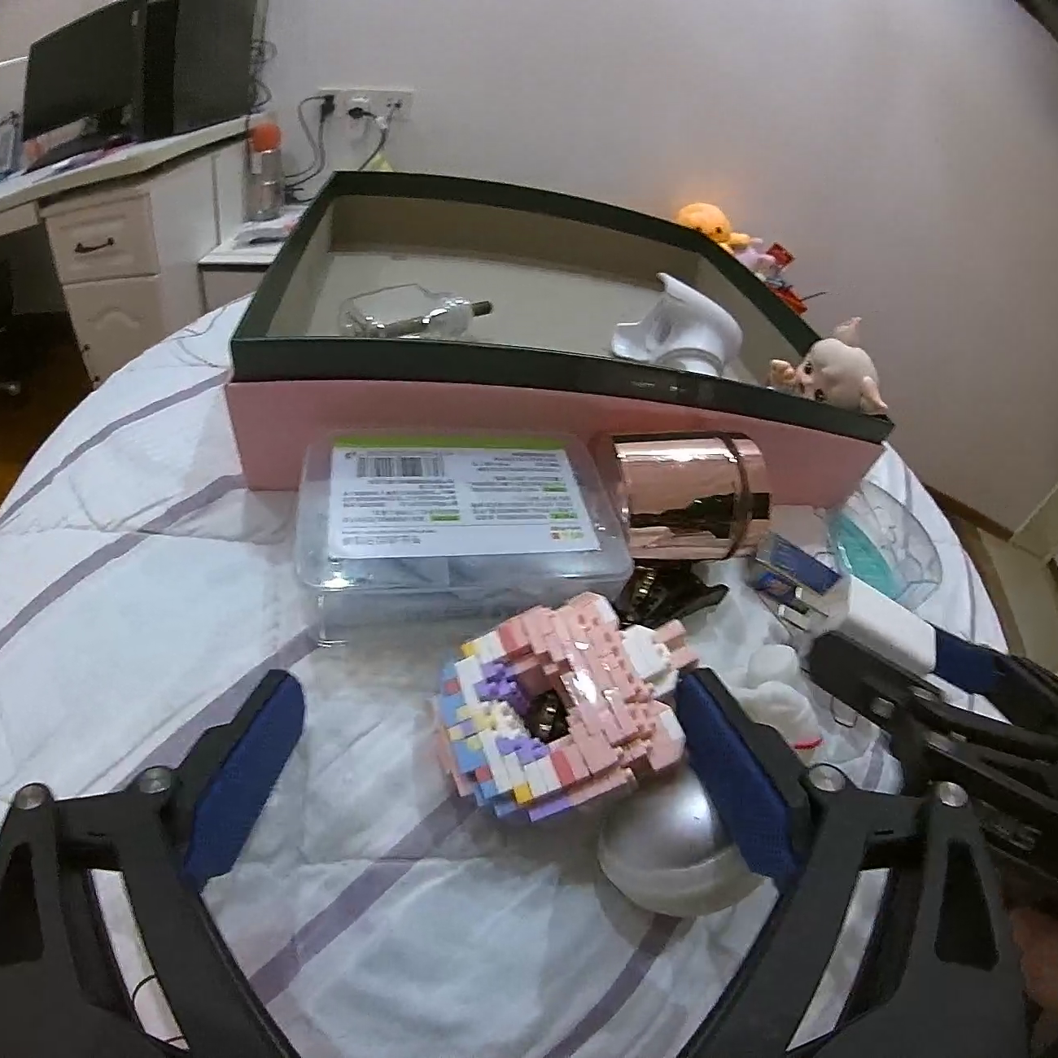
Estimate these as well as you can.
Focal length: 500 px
Query: If you measured the label at column 404, row 497 with a tape, what would you get along its longest side?
Result: 7.1 centimeters, roughly.
Query: Estimate how far the rose-gold cylinder tin at column 693, row 497 lies from the label at column 404, row 497 in the physical scene.
Result: It's about 8.5 centimeters.
Query: Tell me how far into the scene the rose-gold cylinder tin sits, measured from the camera.
Result: Somewhere near 14.2 centimeters.
